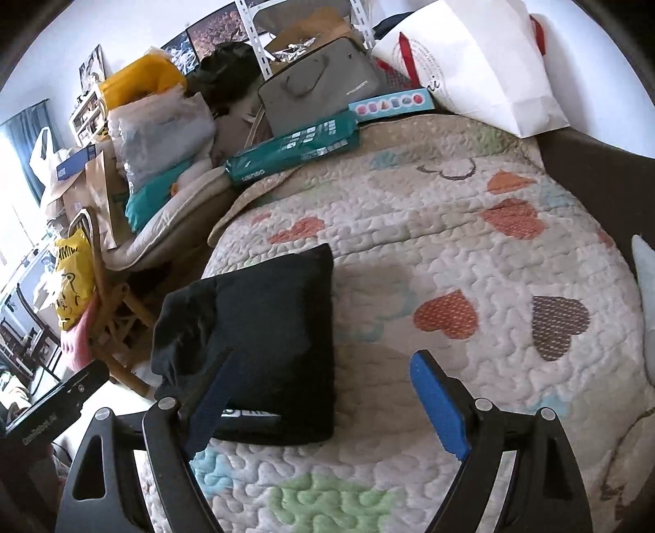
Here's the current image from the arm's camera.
what is distance of the surface at (444,206) to the camera
(in mm)
roughly 295 millimetres
Report the depth value at the surface at (344,332). (in mm)
roughly 244 millimetres
distance camera the surface at (150,160)
(in mm)
roughly 541 millimetres
Give the depth of the surface at (223,373) relative to the camera. (in mm)
roughly 95 millimetres
Is it the case that the surface at (275,317) lies farther from the camera than the surface at (223,183)? True or false?
false
Report the depth value at the surface at (222,267). (in mm)
roughly 399 millimetres
Between the surface at (344,332) and the surface at (275,317), how far is it, in mm?
roughly 75 millimetres
